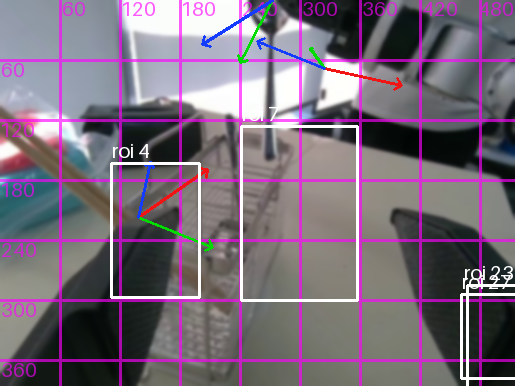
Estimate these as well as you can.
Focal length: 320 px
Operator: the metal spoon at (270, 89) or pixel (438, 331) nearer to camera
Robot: pixel (438, 331)
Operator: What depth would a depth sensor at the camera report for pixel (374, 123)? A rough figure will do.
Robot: about 927 millimeters
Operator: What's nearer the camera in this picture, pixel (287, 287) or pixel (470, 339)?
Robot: pixel (470, 339)
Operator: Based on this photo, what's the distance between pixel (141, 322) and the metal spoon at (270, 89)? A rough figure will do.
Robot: about 205 millimeters
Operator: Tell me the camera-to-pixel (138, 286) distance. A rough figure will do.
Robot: about 69 millimeters
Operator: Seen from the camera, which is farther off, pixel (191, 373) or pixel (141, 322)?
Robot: pixel (191, 373)
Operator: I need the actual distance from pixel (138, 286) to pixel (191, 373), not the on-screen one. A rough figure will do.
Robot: about 221 millimeters
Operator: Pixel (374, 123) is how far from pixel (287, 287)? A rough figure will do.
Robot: about 730 millimeters
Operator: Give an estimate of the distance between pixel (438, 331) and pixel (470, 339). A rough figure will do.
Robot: about 12 millimeters
